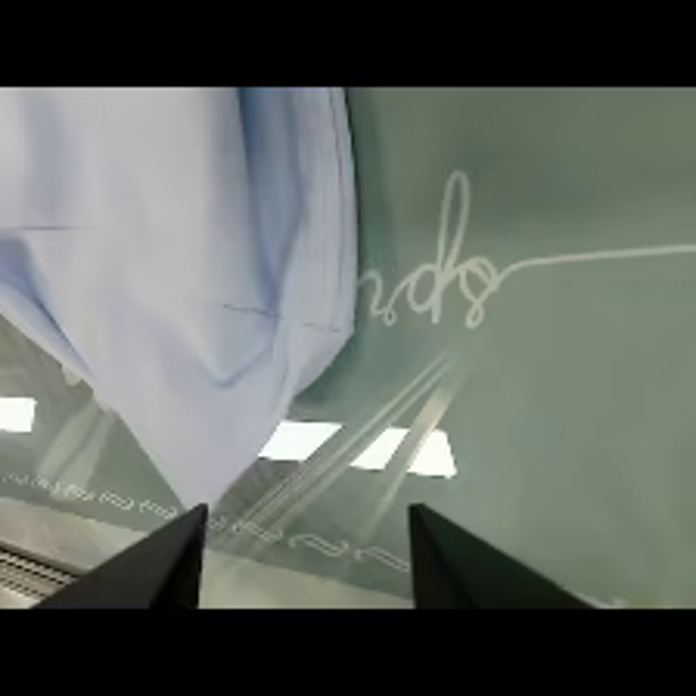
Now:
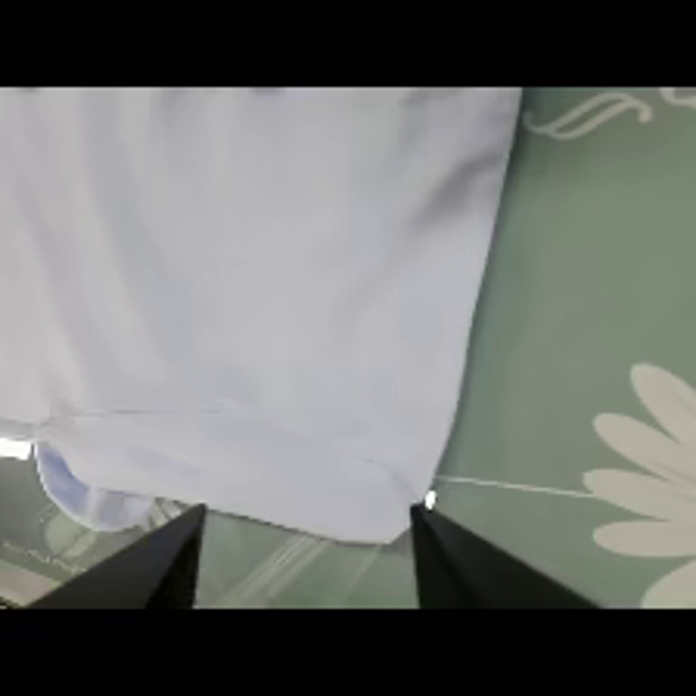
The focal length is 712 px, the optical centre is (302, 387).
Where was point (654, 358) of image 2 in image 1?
out of view
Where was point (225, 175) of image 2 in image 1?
out of view
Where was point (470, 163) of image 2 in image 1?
out of view
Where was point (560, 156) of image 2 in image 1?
out of view
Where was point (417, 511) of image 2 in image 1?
on the gripper
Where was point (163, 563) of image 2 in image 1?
on the gripper
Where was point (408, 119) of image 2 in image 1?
out of view
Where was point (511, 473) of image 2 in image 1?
[646, 234]
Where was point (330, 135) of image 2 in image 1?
out of view
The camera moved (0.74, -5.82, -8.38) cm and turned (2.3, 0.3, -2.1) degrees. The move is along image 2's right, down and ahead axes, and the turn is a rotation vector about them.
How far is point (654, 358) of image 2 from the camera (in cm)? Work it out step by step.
Match in image 1: out of view, so can't triangulate
Estimated depth ≈ 21.0 cm
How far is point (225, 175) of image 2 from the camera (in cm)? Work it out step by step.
Match in image 1: out of view, so can't triangulate
Estimated depth ≈ 28.2 cm
